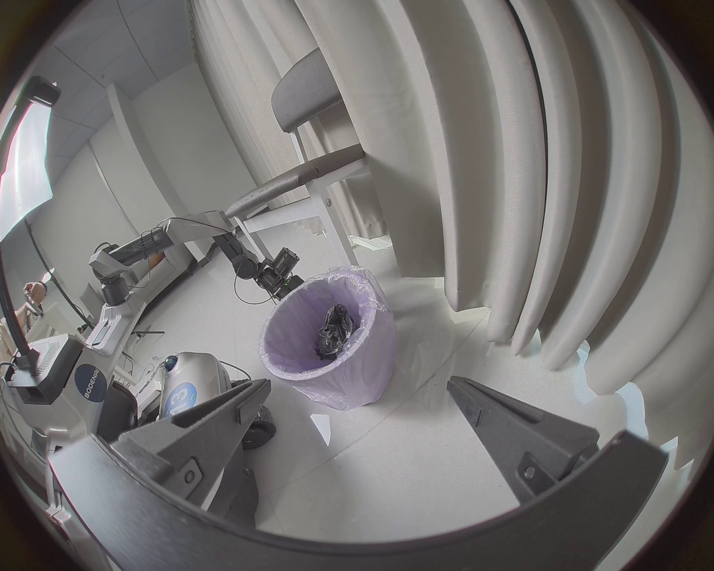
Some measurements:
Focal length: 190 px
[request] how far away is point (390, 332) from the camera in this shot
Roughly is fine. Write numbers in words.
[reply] Thirty centimetres
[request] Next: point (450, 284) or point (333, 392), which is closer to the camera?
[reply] Point (333, 392)
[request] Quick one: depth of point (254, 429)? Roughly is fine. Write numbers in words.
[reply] Thirty-four centimetres
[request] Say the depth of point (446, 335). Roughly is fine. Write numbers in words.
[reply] Forty-seven centimetres
